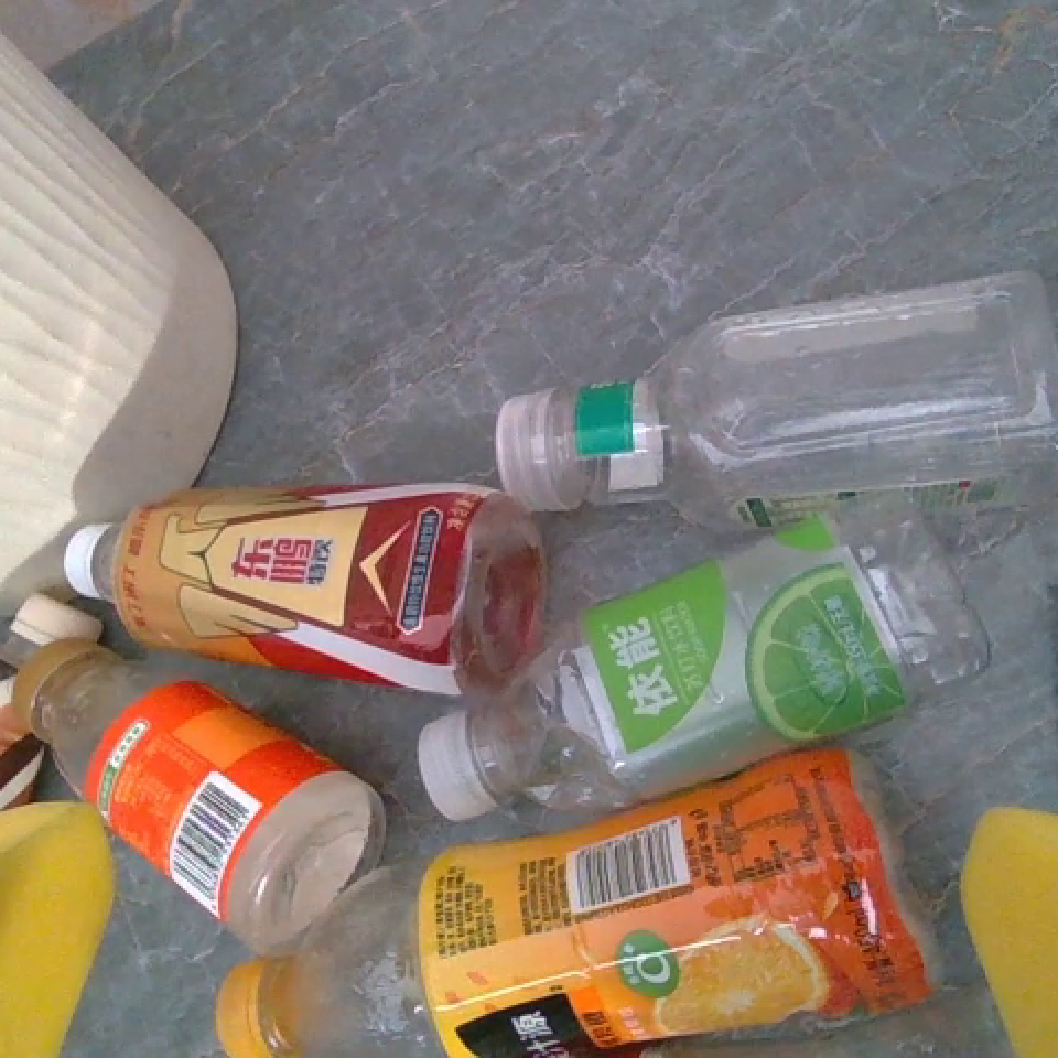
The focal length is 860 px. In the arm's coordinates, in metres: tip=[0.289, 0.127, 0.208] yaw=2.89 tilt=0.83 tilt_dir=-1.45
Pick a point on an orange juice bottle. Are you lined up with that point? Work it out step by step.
Orange juice bottle: pixel (638, 904)
Going straight down, the gripper lands at: (740, 817)
Error right in the image ≈ -0.027 m
Error up in the image ≈ -0.020 m
Image right, in the arm's axes = (cos(yaw), sin(yaw)) = (cos(2.89), sin(2.89)) = (-0.969, 0.249)
Image up, in the arm's axes = (-sin(yaw), cos(yaw)) = (-0.249, -0.969)
Move = error right × image right + error up × image up = -0.027 × (-0.969, 0.249) + (-0.020) × (-0.249, -0.969) = (0.031, 0.013) m
Goal = tip + move = (0.289, 0.127) + (0.031, 0.013) = (0.320, 0.140) m
Length of the move = √(0.031² + 0.013²) = 0.034 m
Lined up (within 0.02 m)? 0.034 ≥ 0.02, so no
